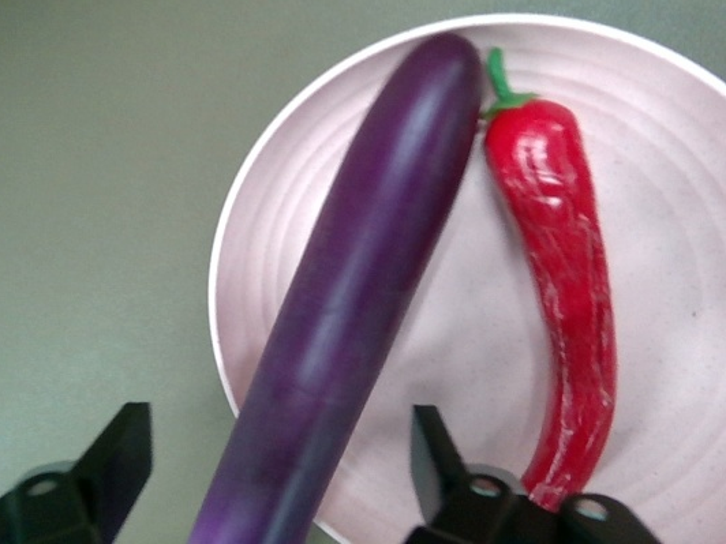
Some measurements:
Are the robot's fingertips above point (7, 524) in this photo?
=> yes
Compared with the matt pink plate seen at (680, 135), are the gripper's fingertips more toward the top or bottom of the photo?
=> bottom
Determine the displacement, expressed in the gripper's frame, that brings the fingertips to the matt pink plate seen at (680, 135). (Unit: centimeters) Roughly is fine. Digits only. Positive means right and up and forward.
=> [+12, +9, +1]
